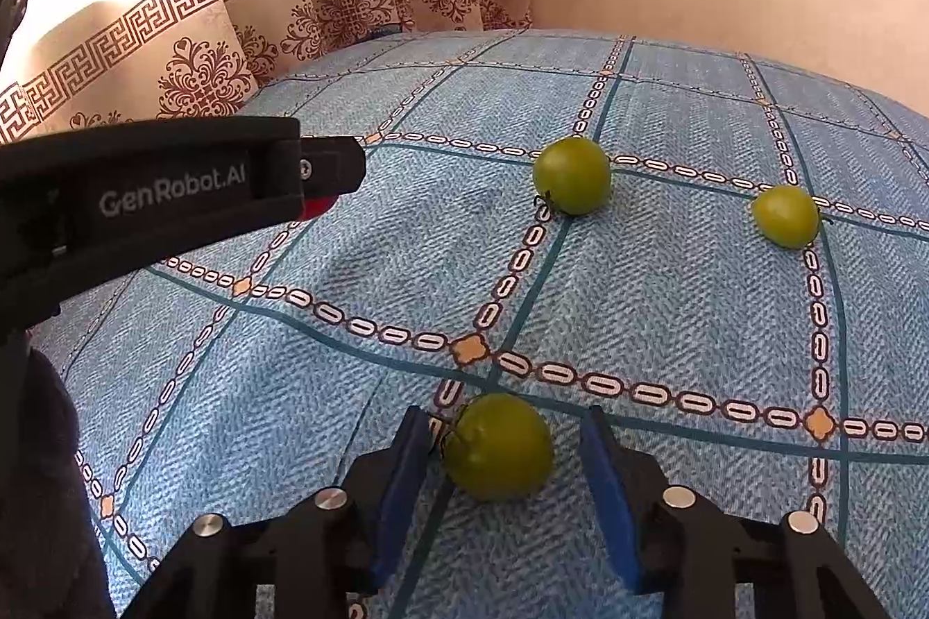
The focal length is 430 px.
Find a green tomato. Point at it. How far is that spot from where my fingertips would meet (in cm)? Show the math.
Where the fingertips would meet: at (504, 429), depth: about 12.9 cm
Green tomato: at (499, 443), depth: about 10.6 cm
Forward = object depth - fingertip depth = 10.6 - 12.9 = -2.3 cm
Right of the fingertips: about -0.1 cm
Down from the fingertips: about -0.3 cm
Straight-line distance = sqrt(forward^2 + right^2 + down^2) = sqrt((-2.3)^2 + (-0.1)^2 + (-0.3)^2) = 2.3 cm
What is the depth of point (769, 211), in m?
0.15
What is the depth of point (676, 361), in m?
0.14
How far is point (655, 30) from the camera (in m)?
0.83
